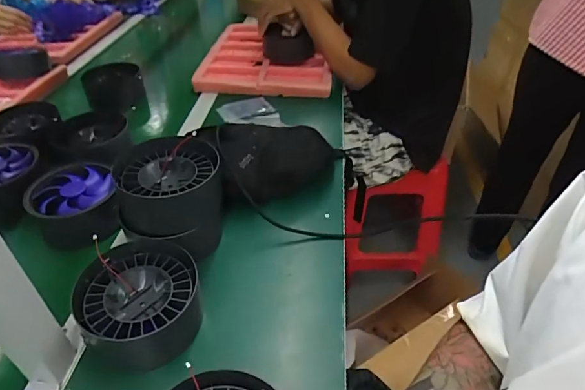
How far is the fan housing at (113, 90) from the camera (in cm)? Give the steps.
Edges: (82, 87), (145, 87)
Physical size ≈ 15.3 cm
Size in pixels = 145 − 82 = 63 px
Focal length ≈ 400 px
Depth = focal length × physical size / size in pixels = 400 × 15.3 / 63 = 97.1 cm
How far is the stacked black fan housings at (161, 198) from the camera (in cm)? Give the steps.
Edges: (197, 138), (197, 261)
Physical size ≈ 16.9 cm
Size in pixels = 261 − 138 = 123 px
Depth = focal length × physical size / size in pixels = 400 × 16.9 / 123 = 55.0 cm
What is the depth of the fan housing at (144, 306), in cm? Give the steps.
Edges: (71, 305), (201, 306)
Physical size ≈ 15.5 cm
Size in pixels = √((201 − 71)² + (306 − 305)²) = 130 px
Depth = focal length × physical size / size in pixels = 400 × 15.5 / 130 = 47.7 cm
